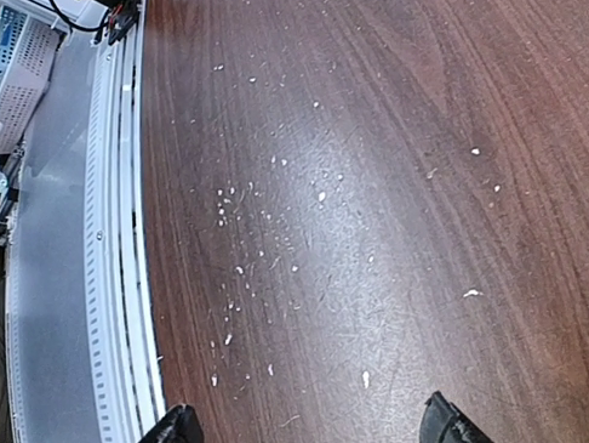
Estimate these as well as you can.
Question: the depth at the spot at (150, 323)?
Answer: around 32.3 cm

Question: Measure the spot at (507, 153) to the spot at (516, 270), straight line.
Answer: around 5.4 cm

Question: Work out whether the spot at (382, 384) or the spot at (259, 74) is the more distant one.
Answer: the spot at (259, 74)

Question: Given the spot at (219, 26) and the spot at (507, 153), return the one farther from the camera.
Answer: the spot at (219, 26)

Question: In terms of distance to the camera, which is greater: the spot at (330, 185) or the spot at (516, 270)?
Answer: the spot at (330, 185)

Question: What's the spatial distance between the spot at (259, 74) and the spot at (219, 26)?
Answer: around 9.9 cm

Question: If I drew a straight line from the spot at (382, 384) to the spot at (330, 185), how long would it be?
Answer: around 11.2 cm

